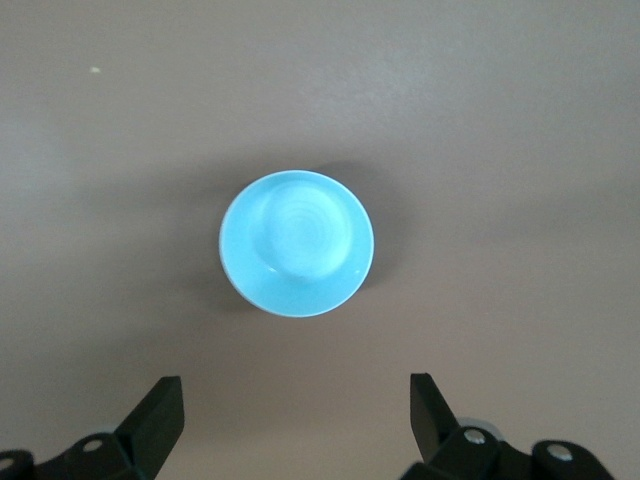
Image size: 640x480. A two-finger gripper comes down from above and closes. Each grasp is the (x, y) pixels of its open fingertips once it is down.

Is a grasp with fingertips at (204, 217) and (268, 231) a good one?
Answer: Yes

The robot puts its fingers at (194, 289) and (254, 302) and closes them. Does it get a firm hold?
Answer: No

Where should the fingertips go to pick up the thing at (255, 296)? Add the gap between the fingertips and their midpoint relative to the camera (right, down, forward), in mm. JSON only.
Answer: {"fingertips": [[215, 223], [257, 231]], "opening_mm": 36, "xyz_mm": [-73, -12, 330]}

